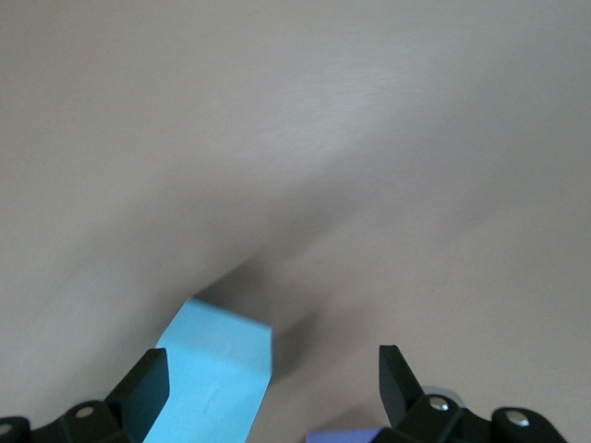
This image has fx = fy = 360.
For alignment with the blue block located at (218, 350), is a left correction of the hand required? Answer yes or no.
yes
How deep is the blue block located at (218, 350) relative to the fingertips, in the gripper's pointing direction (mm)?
28 millimetres
